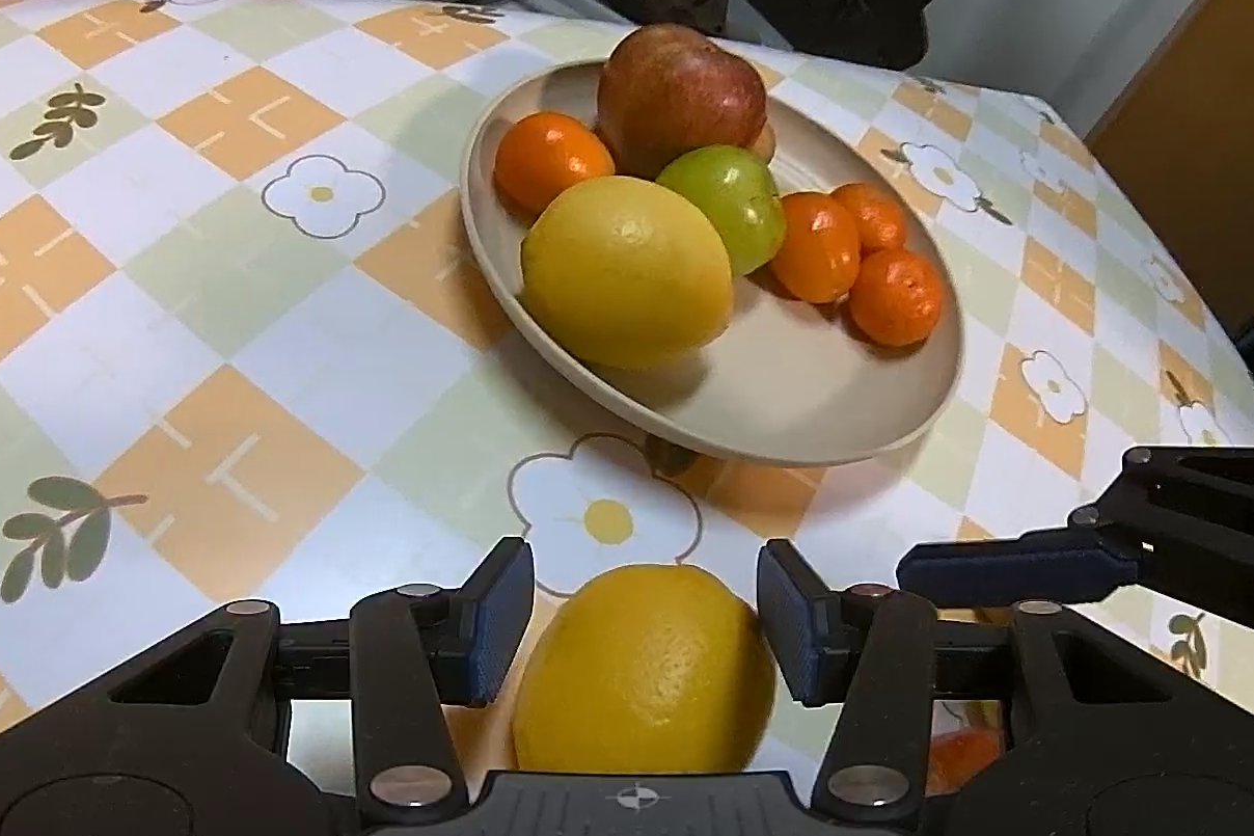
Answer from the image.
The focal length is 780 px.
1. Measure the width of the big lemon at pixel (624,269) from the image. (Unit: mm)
about 59 millimeters
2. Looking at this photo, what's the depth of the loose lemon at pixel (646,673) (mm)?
about 129 millimeters
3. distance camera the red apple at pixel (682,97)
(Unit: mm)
about 259 millimeters
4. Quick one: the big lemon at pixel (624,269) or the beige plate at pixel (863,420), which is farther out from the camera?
the beige plate
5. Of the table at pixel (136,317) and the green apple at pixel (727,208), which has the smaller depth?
the table
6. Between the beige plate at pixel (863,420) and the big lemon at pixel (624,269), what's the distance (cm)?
about 10.7 centimeters
